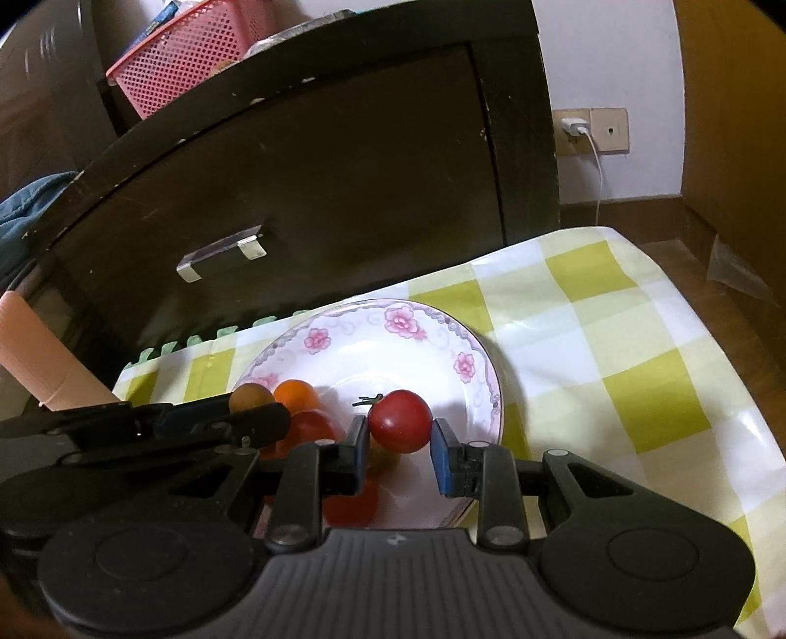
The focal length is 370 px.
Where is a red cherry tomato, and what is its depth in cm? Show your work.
Location: (399, 420)
Opposite edges: (383, 397), (420, 448)
Size in pixels = sqrt((420 - 383)^2 + (448 - 397)^2) = 63 px
Actual size ≈ 2.5 cm
Distance from the camera = focal length * actual size / size in pixels = 370 * 2.5 / 63 = 14.7 cm
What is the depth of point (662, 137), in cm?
50.8
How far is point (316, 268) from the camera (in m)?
0.300
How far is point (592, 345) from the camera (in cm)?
21.0
